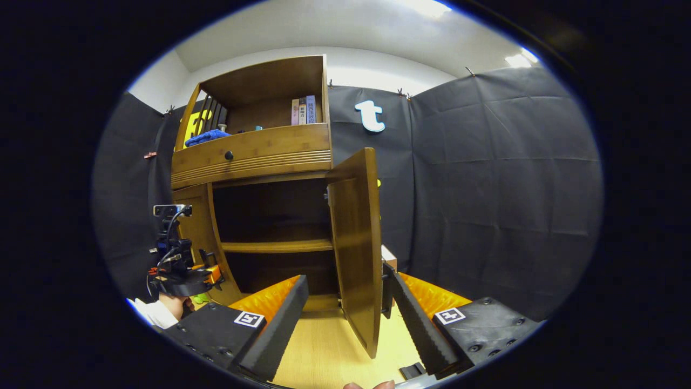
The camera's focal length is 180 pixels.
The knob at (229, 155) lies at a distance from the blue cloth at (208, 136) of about 0.175 m.
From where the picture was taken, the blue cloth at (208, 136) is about 0.402 m away.
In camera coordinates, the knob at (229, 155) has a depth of 0.377 m.
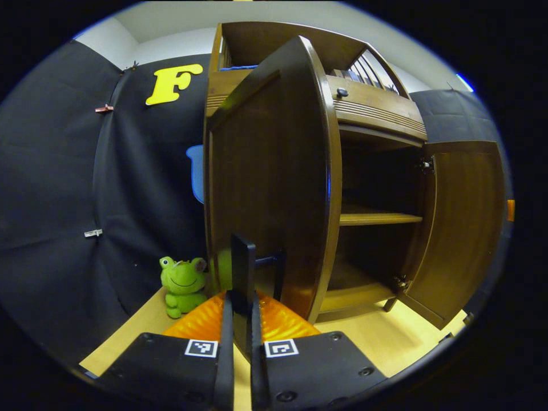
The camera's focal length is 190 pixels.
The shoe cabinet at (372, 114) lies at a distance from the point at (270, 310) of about 0.452 m.
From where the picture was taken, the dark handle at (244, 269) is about 0.106 m away.
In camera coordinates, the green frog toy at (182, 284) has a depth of 0.426 m.
